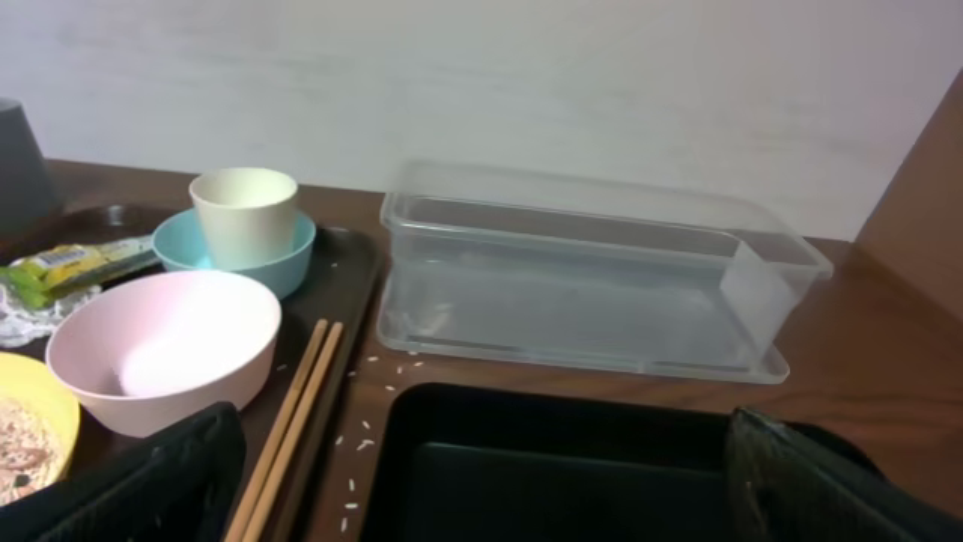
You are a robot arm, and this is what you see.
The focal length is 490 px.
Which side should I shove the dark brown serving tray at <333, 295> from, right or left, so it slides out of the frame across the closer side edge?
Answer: right
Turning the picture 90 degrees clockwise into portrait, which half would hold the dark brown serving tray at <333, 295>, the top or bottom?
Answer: top
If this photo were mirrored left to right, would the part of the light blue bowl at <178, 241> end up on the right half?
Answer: yes
